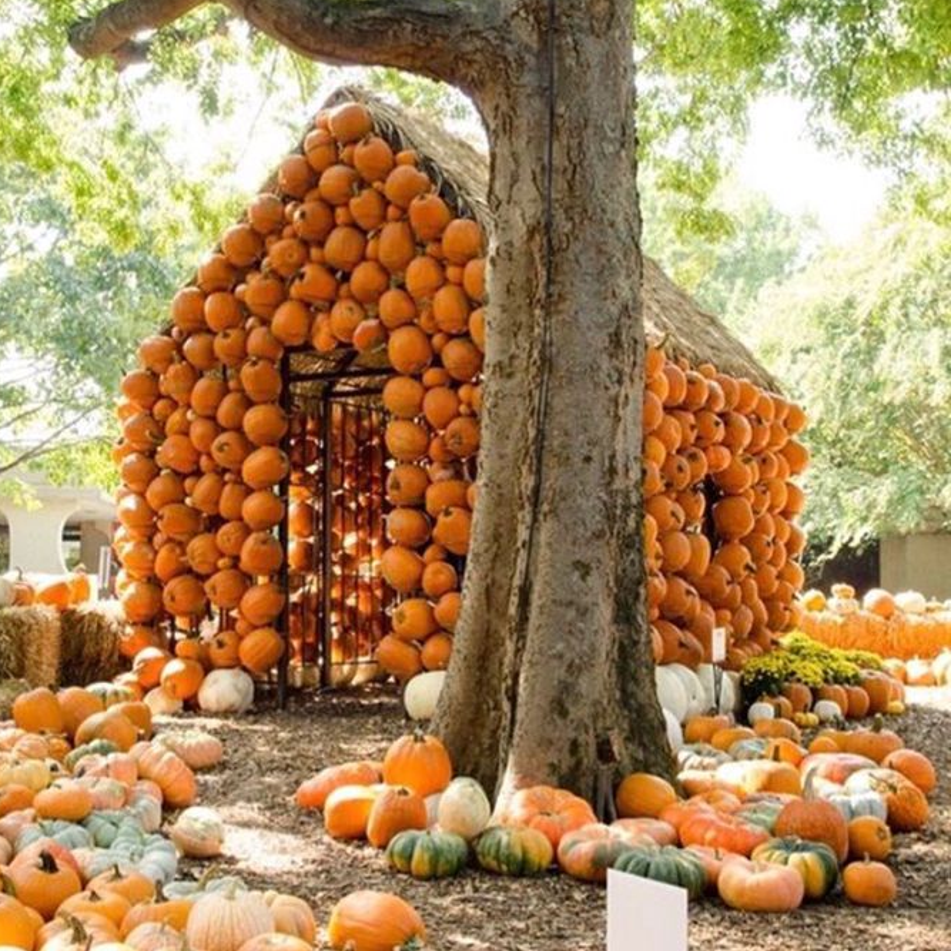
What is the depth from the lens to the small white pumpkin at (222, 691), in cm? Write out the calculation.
Opposite edges: (197, 693), (254, 693)
True span across the view ≈ 37.6 cm
Span in pixels = 254 - 197 = 57 px
Focal length ≈ 1300 px
Distance from the camera = focal length · true span / span in pixels = 1300 · 37.6 / 57 = 857.5 cm
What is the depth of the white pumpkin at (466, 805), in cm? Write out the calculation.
Opposite edges: (467, 777), (467, 841)
True span across the view ≈ 23.6 cm
Span in pixels = 841 - 777 = 64 px
Distance from the camera = focal length · true span / span in pixels = 1300 · 23.6 / 64 = 479.4 cm
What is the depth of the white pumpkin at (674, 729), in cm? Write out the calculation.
Opposite edges: (665, 708), (674, 755)
True span across the view ≈ 25.1 cm
Span in pixels = √((674 - 665)² + (755 - 708)²) = 48 px
Distance from the camera = focal length · true span / span in pixels = 1300 · 25.1 / 48 = 679.8 cm
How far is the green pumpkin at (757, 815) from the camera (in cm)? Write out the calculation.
Opposite edges: (741, 804), (776, 820)
True span across the view ≈ 14.5 cm
Span in pixels = √((776 - 741)² + (820 - 804)²) = 38 px
Distance from the camera = focal length · true span / span in pixels = 1300 · 14.5 / 38 = 496.1 cm
